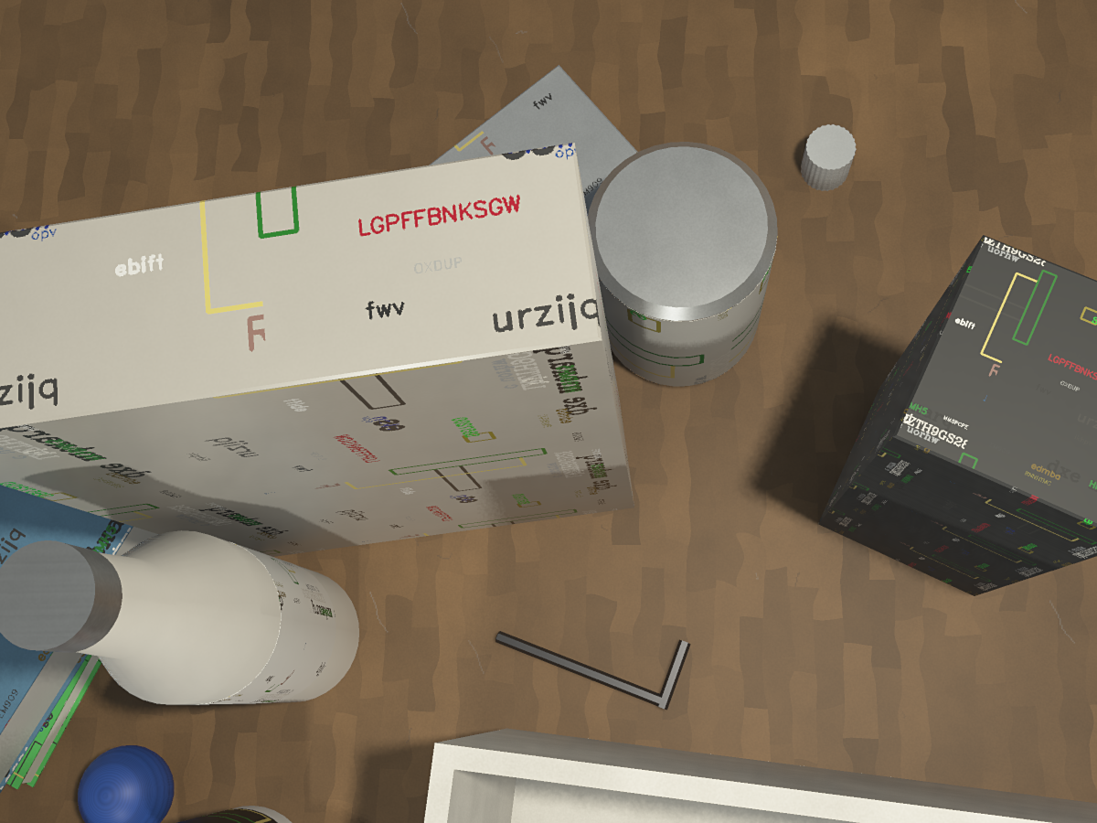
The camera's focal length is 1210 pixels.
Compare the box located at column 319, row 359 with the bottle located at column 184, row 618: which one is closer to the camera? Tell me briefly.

Going with the box.

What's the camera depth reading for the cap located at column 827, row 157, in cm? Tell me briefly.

The cap located at column 827, row 157 sits about 55.8 cm away.

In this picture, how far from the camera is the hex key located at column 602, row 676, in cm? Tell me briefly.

The camera is 53.5 cm from the hex key located at column 602, row 676.

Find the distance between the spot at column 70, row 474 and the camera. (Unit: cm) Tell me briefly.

35.9 cm from the camera.

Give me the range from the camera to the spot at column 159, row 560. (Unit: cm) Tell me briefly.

39.2 cm, roughly.

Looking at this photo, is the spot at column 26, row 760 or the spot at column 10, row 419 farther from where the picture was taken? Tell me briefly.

It would be the spot at column 26, row 760.

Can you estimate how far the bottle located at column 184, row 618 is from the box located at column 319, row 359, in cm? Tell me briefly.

Straight line: 13.3 cm.

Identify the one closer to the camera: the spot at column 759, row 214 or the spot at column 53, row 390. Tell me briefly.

The spot at column 53, row 390 is the nearer one.

